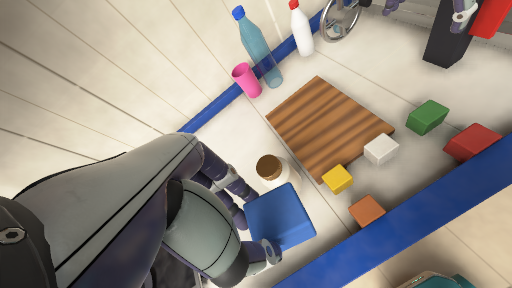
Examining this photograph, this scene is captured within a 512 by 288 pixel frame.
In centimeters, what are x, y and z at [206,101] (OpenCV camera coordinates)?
(-20.0, -17.1, 73.5)

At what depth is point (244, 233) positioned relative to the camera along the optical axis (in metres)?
0.479

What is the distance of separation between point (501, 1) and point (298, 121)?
1.310 ft

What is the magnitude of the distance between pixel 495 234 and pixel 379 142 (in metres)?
1.086

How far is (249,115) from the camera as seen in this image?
2.186 ft

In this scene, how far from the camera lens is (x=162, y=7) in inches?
19.33

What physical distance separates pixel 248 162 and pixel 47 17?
59.5 centimetres

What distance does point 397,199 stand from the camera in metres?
0.364

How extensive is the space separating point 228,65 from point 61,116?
0.549m

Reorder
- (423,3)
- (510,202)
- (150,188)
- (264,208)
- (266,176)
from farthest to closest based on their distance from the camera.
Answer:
(510,202) → (423,3) → (266,176) → (264,208) → (150,188)

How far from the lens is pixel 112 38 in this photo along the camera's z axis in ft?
1.608

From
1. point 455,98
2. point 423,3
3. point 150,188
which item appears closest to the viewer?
point 150,188

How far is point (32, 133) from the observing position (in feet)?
1.829

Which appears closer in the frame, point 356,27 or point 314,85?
point 314,85

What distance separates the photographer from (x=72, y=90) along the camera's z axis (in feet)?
1.734

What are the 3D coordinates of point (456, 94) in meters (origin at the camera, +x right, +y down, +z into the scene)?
(0.436, -0.108, 0.397)

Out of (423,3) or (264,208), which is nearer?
(264,208)

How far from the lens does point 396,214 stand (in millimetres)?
324

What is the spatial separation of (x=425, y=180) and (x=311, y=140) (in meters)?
0.239

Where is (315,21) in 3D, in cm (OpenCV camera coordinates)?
(21.9, -45.1, 67.1)

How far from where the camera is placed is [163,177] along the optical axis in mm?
74

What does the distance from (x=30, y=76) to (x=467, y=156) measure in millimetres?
989

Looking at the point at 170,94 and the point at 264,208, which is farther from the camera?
the point at 170,94
